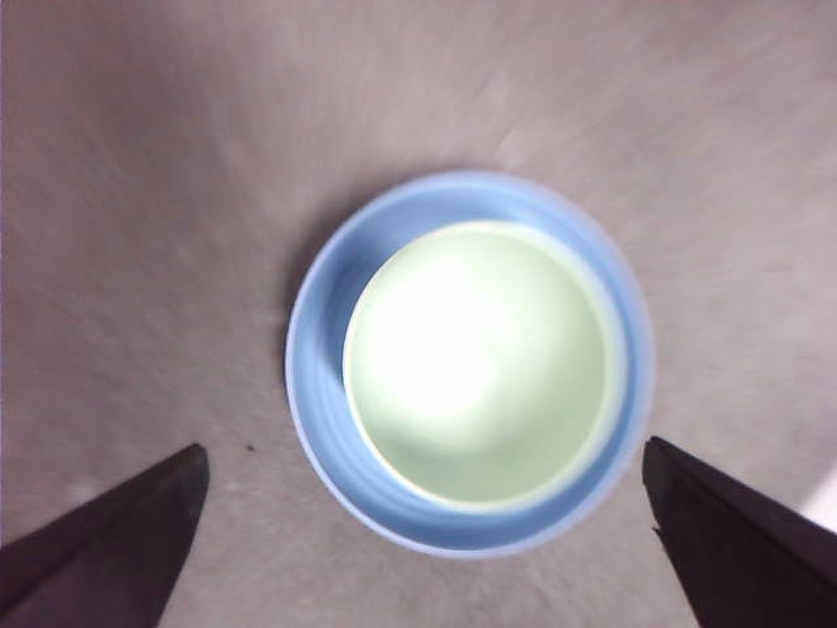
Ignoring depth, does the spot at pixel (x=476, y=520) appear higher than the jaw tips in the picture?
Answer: No
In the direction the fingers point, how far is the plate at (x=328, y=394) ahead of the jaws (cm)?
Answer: Around 17.9 cm
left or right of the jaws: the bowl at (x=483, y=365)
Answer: Right
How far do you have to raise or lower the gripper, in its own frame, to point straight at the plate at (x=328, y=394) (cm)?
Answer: Down: 8.1 cm
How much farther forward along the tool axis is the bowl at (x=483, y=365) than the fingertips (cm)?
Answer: Around 20.4 cm
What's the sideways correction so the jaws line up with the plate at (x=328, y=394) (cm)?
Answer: Left: 5.5 cm
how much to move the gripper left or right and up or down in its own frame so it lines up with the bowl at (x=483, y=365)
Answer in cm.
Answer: Right: 3.0 cm, then down: 7.6 cm
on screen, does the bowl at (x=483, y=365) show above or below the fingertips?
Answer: Above
